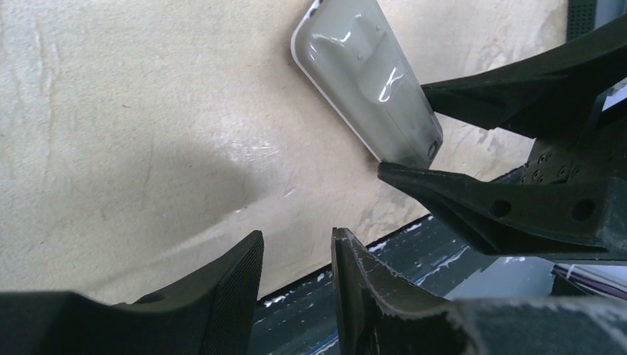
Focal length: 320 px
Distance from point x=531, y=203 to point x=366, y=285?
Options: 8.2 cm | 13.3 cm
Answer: 8.2 cm
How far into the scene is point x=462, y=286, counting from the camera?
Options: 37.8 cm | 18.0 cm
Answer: 37.8 cm
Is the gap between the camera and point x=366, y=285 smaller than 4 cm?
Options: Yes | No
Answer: No
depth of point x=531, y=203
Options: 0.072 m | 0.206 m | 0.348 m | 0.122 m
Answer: 0.122 m
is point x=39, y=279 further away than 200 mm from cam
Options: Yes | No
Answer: No
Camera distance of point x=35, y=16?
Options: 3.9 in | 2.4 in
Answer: 3.9 in
